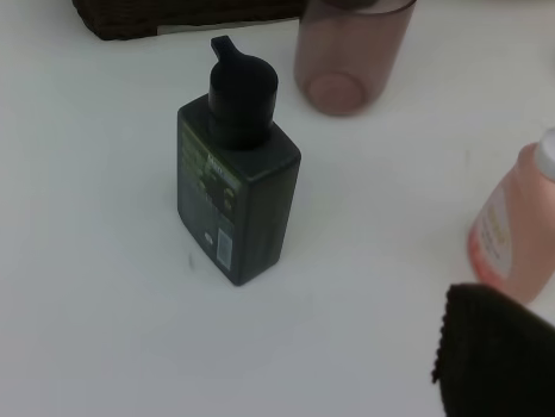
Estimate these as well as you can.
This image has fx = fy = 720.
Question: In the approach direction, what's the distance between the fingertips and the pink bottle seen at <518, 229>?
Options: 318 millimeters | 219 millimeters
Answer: 219 millimeters

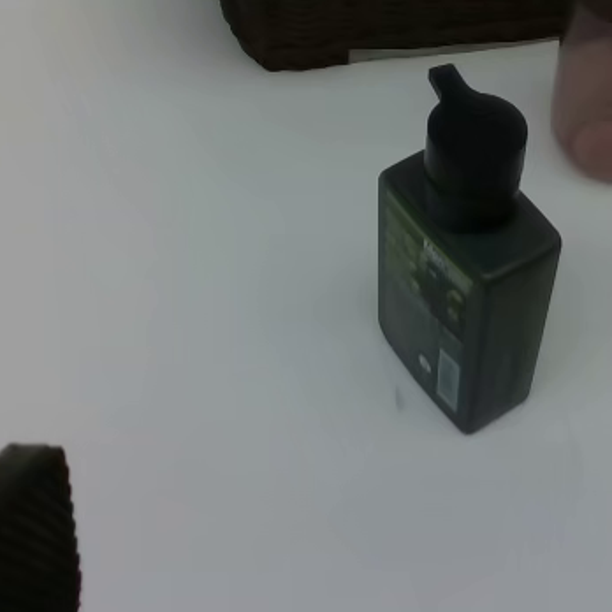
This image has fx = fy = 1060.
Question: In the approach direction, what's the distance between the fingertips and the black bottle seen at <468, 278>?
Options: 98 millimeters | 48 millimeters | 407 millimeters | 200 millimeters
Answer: 200 millimeters

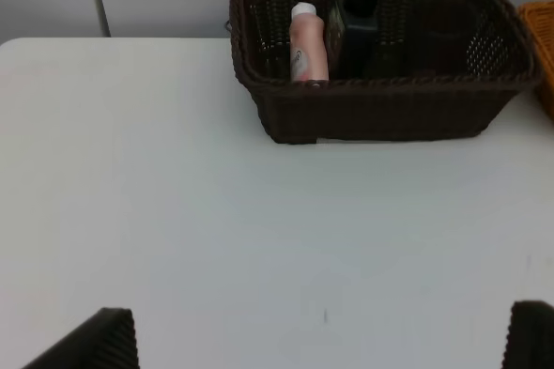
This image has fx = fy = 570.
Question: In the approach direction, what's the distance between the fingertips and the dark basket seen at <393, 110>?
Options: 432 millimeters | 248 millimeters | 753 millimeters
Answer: 432 millimeters

